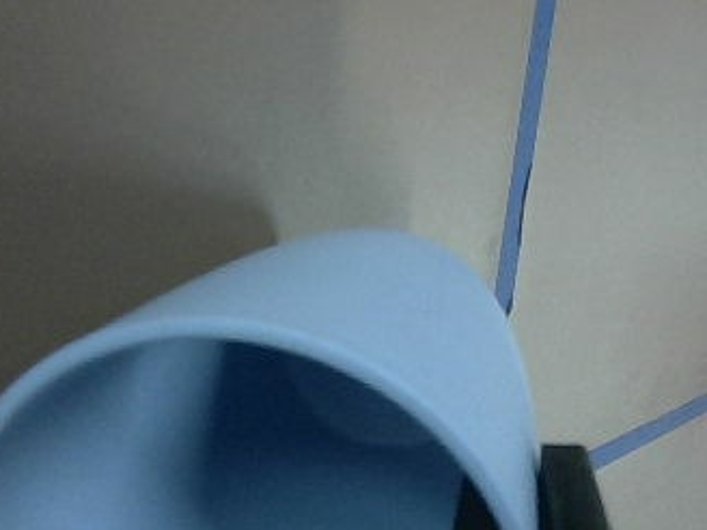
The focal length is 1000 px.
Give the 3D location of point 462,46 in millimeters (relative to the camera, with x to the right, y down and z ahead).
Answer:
(28, -56, 256)

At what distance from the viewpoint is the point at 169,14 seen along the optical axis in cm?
18.7

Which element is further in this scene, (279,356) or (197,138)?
(279,356)

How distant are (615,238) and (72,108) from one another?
216 millimetres

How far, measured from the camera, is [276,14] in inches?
8.10

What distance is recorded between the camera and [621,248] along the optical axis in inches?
13.67

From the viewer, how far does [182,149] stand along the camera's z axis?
196 mm

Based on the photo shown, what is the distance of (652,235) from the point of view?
0.363m

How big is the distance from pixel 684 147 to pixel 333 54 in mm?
196

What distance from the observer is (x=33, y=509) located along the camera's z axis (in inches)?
6.03

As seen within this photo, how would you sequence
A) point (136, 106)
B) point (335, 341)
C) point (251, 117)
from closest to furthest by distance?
point (335, 341), point (136, 106), point (251, 117)

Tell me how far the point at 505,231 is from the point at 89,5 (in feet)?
0.489

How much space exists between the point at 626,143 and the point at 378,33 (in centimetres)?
13.7

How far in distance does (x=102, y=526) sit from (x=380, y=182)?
110 mm

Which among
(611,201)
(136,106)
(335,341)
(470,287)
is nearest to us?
(335,341)

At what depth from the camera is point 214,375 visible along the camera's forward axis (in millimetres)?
206

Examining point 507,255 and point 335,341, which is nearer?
point 335,341

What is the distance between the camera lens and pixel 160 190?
0.195 metres

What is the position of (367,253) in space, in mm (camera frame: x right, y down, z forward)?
(3, -2, 188)

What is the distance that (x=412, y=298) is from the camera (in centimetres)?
16.7

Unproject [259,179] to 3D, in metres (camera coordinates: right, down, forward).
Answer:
(-0.020, -0.018, 0.213)

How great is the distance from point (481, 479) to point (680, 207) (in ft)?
0.907

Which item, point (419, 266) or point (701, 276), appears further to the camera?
point (701, 276)
